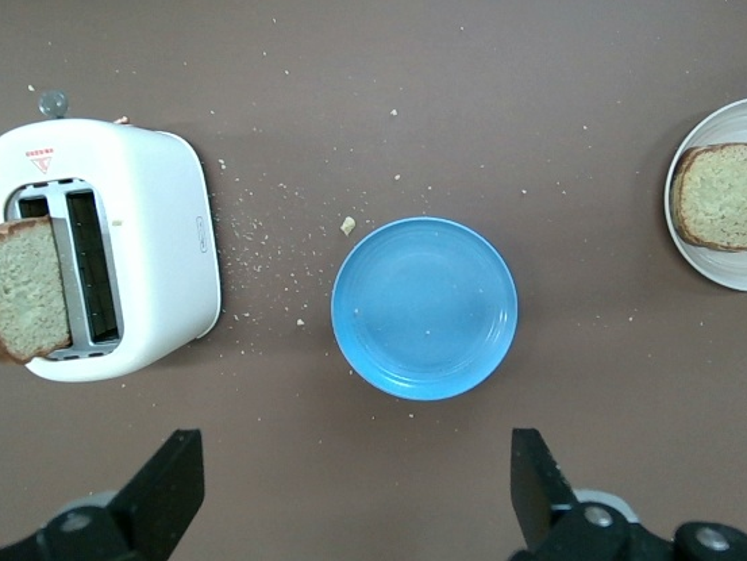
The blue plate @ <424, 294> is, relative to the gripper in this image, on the right.
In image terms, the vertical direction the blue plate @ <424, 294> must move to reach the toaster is up.
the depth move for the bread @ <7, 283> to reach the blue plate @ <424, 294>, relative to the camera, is farther
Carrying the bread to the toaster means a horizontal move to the right in the frame.
